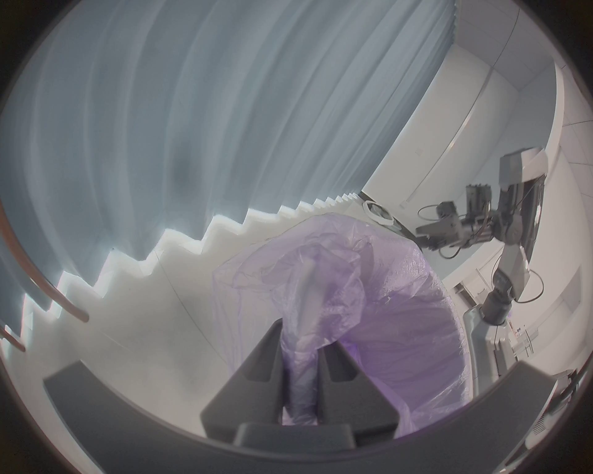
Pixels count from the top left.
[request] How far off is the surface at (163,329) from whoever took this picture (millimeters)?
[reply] 322
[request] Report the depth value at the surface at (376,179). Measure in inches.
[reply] 73.9
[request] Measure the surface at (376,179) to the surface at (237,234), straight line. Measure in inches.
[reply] 75.4
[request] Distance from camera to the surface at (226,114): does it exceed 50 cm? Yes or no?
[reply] No.
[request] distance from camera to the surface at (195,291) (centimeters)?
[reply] 44.5
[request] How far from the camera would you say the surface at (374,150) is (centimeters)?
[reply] 131.0
